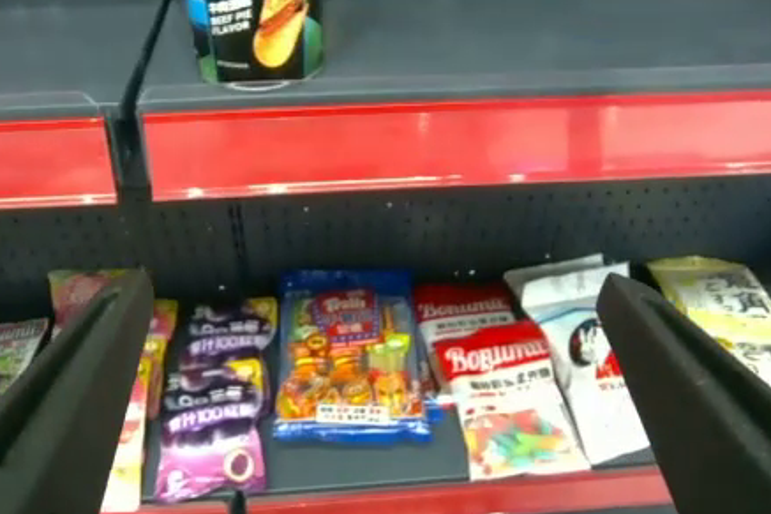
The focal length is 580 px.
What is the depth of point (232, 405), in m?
0.631
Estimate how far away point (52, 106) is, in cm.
26.8
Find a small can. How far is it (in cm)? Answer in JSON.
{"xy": [256, 25], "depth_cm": 25.6}
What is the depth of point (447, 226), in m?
0.721
